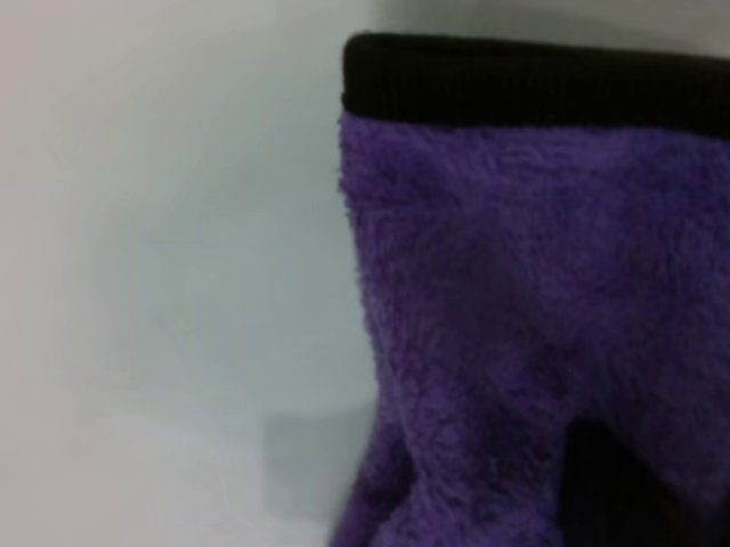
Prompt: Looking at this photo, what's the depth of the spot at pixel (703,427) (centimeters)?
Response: It's 11.8 centimeters away.

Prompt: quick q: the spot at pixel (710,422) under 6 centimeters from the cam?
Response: no

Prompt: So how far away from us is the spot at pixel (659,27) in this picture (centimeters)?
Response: Roughly 11.0 centimeters.

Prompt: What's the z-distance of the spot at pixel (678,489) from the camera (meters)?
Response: Looks like 0.119 meters.

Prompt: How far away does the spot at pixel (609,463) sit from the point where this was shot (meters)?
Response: Looks like 0.106 meters.

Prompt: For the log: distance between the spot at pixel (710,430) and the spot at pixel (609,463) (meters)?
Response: They're about 0.023 meters apart.

